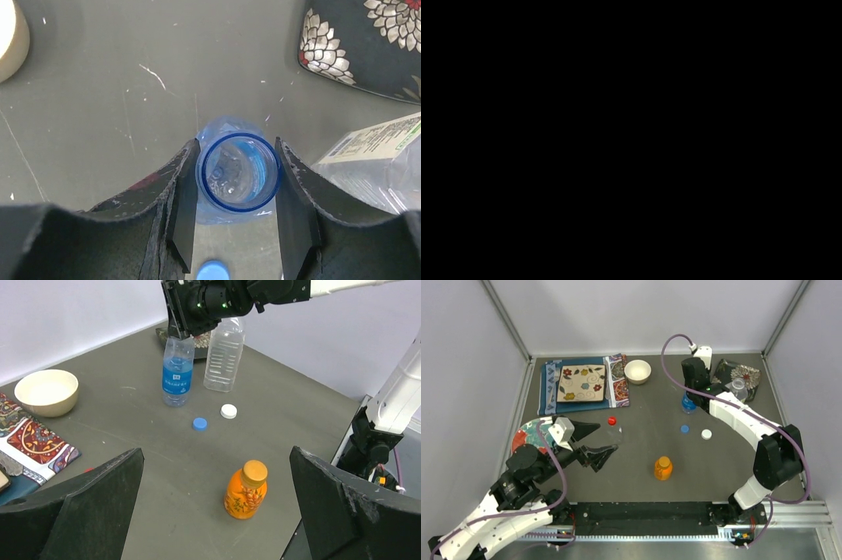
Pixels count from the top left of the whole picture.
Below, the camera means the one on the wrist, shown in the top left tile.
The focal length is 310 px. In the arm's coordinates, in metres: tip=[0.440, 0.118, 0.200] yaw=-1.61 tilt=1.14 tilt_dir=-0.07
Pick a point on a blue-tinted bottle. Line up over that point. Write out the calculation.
Blue-tinted bottle: at (236, 173)
Spot straight below the gripper: (238, 146)
Offset right in the picture ~ -0.001 m
Offset up in the picture ~ -0.013 m
Picture right, in the arm's axes = (cos(yaw), sin(yaw)) = (cos(-1.61), sin(-1.61)) = (-0.039, -0.999)
Picture up, in the arm's axes = (-sin(yaw), cos(yaw)) = (0.999, -0.039)
Move = offset right * picture right + offset up * picture up = -0.001 * (-0.039, -0.999) + (-0.013) * (0.999, -0.039) = (-0.013, 0.002) m
Goal = tip + move = (0.440, 0.118) + (-0.013, 0.002) = (0.427, 0.120) m
Distance to move = sqrt((-0.013)**2 + 0.002**2) = 0.013 m
Lined up to begin with (within 0.02 m)? 0.013 < 0.02, so yes
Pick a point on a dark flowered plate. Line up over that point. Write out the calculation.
Dark flowered plate: at (386, 17)
Spot straight below the gripper: (238, 146)
Offset right in the picture ~ 0.192 m
Offset up in the picture ~ 0.186 m
Picture right, in the arm's axes = (cos(yaw), sin(yaw)) = (cos(-1.61), sin(-1.61)) = (-0.039, -0.999)
Picture up, in the arm's axes = (-sin(yaw), cos(yaw)) = (0.999, -0.039)
Move = offset right * picture right + offset up * picture up = 0.192 * (-0.039, -0.999) + 0.186 * (0.999, -0.039) = (0.178, -0.199) m
Goal = tip + move = (0.440, 0.118) + (0.178, -0.199) = (0.618, -0.081) m
Distance to move = sqrt(0.178**2 + (-0.199)**2) = 0.267 m
Lined up to begin with (within 0.02 m)? 0.267 >= 0.02, so no
